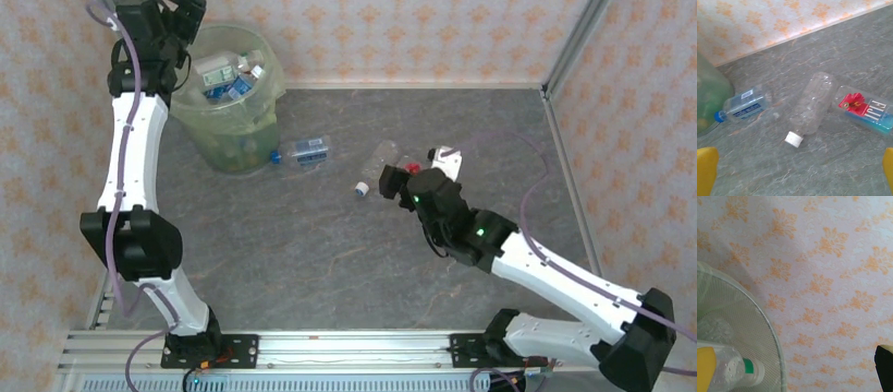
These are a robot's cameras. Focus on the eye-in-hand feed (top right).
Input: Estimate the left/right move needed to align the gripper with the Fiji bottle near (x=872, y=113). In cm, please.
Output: right by 11.8
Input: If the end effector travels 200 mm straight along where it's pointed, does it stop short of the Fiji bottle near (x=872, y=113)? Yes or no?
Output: No
